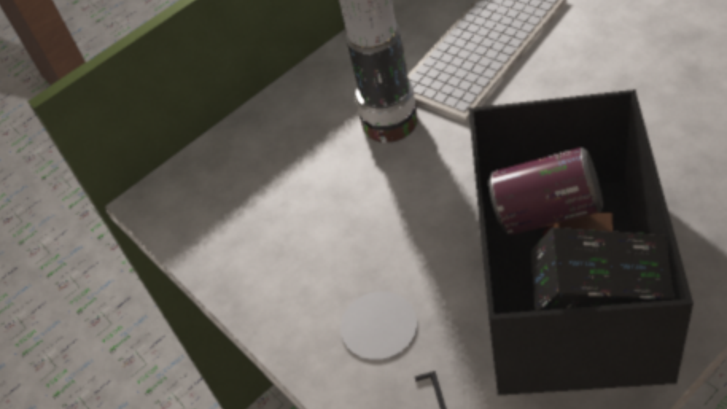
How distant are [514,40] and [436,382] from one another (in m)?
0.582

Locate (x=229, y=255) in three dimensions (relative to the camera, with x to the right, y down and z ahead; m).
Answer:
(-0.184, 0.070, 1.246)

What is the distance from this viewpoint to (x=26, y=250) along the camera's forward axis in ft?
7.508

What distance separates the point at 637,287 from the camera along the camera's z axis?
0.926 metres

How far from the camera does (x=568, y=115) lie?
3.647 feet

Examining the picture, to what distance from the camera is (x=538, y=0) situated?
144.0 centimetres

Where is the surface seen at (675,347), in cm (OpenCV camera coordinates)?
(32.9, 15.1, 96.6)

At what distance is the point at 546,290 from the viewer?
37.25 inches

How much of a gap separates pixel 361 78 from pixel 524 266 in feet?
1.106

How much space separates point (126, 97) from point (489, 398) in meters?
0.642

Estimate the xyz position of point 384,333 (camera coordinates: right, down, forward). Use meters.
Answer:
(0.026, 0.159, 1.126)

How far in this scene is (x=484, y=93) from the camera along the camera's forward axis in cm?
133.8

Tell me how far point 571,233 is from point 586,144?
0.248 metres

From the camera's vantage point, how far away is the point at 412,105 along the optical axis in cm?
130.0

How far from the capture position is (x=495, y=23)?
4.673 ft

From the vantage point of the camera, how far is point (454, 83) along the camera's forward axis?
4.450 feet
